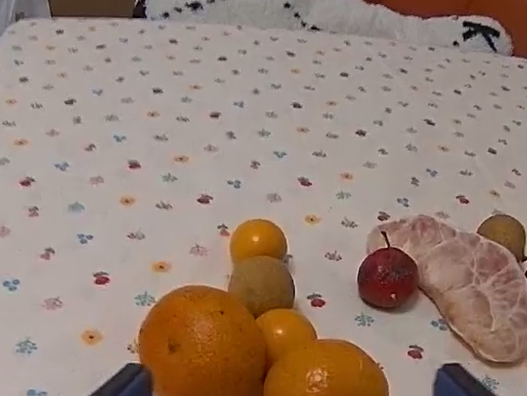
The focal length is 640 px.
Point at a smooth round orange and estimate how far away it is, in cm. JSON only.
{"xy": [202, 345], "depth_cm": 19.2}
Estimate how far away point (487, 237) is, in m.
0.292
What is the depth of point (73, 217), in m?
0.277
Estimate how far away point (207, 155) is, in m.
0.338
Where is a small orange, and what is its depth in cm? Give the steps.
Position in the image: (254, 237)
Opposite edges: (229, 242), (286, 237)
Span in pixels = sqrt((286 - 229)^2 + (242 - 237)^2) = 57 px
True span ≈ 2.3 cm
Depth = focal length * true span / span in pixels = 640 * 2.3 / 57 = 25.8 cm
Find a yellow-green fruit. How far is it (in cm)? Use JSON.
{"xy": [263, 284], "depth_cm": 23.6}
